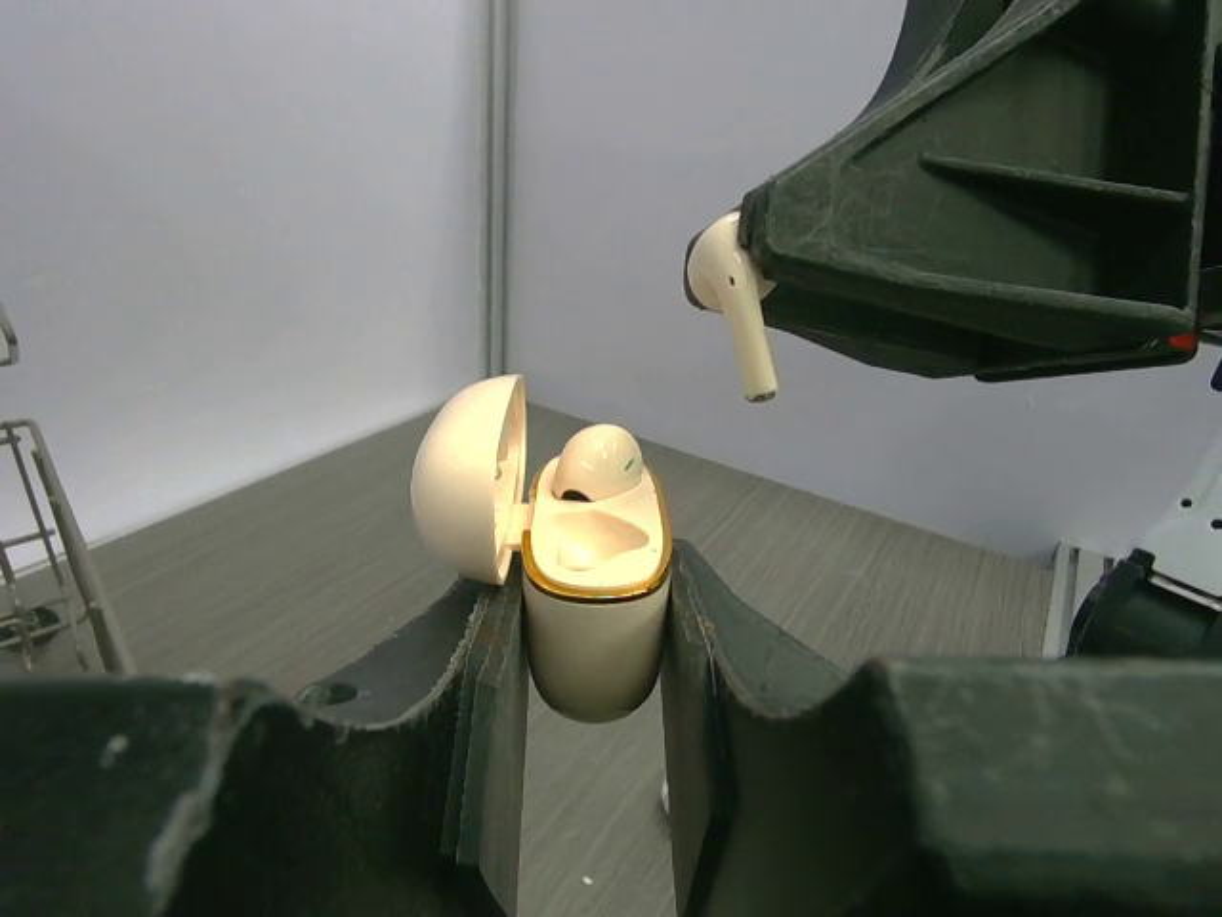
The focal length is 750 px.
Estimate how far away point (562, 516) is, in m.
0.12
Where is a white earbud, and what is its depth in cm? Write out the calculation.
Position in the image: (728, 285)
Opposite edges: (704, 232), (776, 380)
Span in pixels = √((776 - 704)² + (380 - 232)²) = 165 px
Physical span ≈ 2.7 cm
Distance from the camera = focal length × physical span / span in pixels = 750 × 2.7 / 165 = 12.3 cm
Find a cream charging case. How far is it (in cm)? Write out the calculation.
Position in the image: (596, 558)
Opposite edges: (454, 397), (660, 667)
Span in pixels = √((660 - 454)² + (667 - 397)²) = 340 px
Physical span ≈ 5.3 cm
Distance from the camera = focal length × physical span / span in pixels = 750 × 5.3 / 340 = 11.7 cm
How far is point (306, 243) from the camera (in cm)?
75.5
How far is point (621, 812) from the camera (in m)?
0.43
